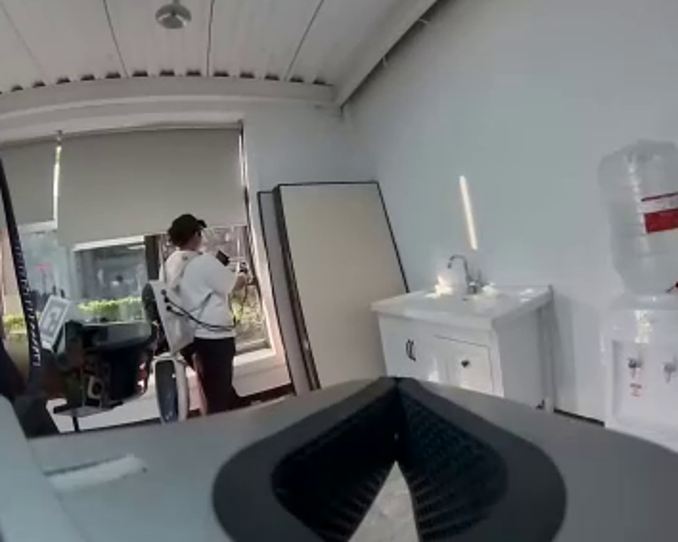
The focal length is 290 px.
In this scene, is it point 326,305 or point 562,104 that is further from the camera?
point 326,305

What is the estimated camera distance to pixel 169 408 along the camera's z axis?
68.11 inches

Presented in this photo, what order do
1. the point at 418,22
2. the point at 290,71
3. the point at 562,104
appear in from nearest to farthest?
the point at 562,104 → the point at 418,22 → the point at 290,71

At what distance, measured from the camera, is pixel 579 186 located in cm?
102.4

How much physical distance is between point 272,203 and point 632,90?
2658mm

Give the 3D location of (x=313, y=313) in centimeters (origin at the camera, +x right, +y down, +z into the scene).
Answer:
(-19.9, 31.9, 223.4)

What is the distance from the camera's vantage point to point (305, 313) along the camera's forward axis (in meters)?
2.223

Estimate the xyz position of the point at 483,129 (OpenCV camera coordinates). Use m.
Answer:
(0.855, -0.861, 1.474)

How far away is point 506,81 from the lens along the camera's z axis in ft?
4.056

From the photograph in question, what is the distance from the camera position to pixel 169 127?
2568 millimetres

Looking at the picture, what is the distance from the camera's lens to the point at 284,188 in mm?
2385

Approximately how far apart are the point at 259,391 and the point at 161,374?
1066mm

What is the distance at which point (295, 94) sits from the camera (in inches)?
107.95

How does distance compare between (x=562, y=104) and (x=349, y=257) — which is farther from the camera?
(x=349, y=257)

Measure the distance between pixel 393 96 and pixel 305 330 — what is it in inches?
81.85

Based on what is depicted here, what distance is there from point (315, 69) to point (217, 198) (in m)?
1.602

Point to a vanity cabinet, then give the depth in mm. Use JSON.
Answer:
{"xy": [468, 339], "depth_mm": 1299}

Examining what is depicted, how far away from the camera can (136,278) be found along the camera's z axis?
8.409ft
